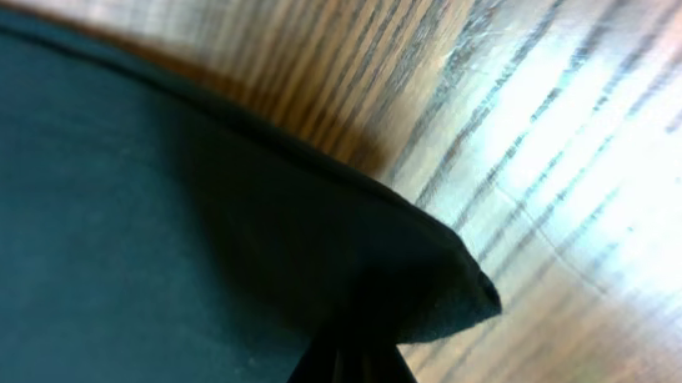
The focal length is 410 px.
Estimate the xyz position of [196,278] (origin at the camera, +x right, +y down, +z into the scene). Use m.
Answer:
(-0.040, 0.024, 0.113)

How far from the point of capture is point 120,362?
0.132 metres

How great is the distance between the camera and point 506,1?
0.078 m

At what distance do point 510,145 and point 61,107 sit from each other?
0.332 feet

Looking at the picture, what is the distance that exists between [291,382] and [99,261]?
78 mm

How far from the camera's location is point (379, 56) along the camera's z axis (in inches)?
3.32

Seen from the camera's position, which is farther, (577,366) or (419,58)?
(577,366)

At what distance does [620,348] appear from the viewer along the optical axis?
0.418 feet

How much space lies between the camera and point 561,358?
0.130 meters

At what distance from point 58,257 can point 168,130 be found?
0.054 m

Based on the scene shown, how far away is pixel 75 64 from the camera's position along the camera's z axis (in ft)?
0.279

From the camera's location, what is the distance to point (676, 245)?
0.107 m

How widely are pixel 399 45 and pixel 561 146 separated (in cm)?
4.5

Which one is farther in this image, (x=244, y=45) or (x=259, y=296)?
(x=259, y=296)

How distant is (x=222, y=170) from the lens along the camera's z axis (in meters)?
0.096

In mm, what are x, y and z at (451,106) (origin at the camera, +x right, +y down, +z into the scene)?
(25, -19, 89)

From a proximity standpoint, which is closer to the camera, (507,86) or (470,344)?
(507,86)

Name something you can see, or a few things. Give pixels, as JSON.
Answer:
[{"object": "T-shirt", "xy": [449, 285]}]
